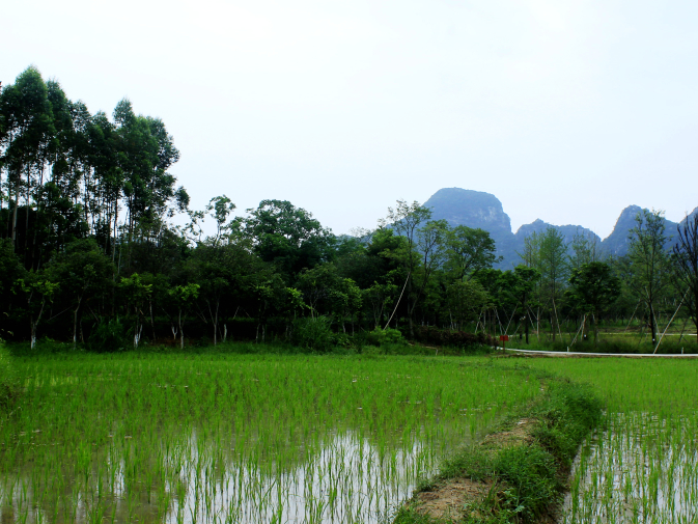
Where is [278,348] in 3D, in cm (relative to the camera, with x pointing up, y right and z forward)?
(-343, -278, 2046)

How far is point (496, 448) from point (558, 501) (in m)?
0.72

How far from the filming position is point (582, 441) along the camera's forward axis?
6.15 metres

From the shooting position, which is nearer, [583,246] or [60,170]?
[60,170]

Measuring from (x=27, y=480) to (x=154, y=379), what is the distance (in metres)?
5.99

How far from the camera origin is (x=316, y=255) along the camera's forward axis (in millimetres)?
26619

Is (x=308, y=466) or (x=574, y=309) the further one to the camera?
(x=574, y=309)

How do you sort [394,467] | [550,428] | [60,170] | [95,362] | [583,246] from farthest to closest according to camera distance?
1. [583,246]
2. [60,170]
3. [95,362]
4. [550,428]
5. [394,467]

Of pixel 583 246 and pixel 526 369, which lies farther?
pixel 583 246

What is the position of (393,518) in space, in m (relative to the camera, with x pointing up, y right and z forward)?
(-1.79, 0.31, 3.58)

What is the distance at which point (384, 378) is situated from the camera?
11086 millimetres

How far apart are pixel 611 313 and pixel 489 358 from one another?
1090 inches

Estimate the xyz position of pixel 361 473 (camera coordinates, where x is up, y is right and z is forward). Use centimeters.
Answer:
(-191, 12, 464)

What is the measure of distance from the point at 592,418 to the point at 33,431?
707 centimetres

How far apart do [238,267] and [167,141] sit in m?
13.3

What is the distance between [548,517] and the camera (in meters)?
3.92

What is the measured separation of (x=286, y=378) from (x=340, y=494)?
6.60 m

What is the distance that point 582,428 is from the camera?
20.7ft

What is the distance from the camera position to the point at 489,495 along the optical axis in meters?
3.71

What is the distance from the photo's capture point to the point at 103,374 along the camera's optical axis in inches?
432

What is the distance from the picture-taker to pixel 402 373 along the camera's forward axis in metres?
12.3

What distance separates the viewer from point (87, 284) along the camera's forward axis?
17.8m

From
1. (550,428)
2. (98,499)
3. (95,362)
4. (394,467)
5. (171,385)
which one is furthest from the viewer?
(95,362)
